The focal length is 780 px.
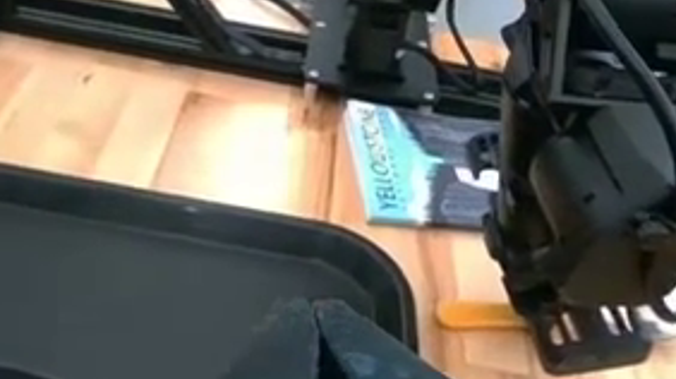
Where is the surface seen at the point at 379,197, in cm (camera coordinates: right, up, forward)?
(3.1, -0.7, 61.8)

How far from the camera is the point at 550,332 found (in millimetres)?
430

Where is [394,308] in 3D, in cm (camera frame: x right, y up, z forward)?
(3.5, -7.7, 50.8)

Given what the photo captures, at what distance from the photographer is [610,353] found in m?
0.42

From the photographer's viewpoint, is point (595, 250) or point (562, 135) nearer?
point (595, 250)

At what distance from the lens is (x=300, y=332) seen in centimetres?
9.2

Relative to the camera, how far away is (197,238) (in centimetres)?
54.2

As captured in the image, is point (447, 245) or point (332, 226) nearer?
point (332, 226)

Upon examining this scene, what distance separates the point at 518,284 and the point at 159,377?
21.1cm

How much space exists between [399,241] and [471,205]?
80 mm

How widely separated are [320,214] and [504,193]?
189 millimetres

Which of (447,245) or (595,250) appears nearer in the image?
(595,250)

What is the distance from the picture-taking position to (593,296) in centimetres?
36.9

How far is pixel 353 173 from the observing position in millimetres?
649

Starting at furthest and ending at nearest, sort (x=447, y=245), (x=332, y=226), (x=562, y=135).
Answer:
(x=447, y=245) → (x=332, y=226) → (x=562, y=135)

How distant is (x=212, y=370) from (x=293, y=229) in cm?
12.8

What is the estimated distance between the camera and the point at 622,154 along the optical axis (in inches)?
13.73

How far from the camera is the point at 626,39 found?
342 millimetres

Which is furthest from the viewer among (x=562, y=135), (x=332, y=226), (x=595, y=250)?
(x=332, y=226)

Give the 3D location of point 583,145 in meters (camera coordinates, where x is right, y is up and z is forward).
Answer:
(0.109, 0.020, 0.364)

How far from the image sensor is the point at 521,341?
534 mm

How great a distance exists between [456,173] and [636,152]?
1.069ft

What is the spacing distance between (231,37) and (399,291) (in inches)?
13.05
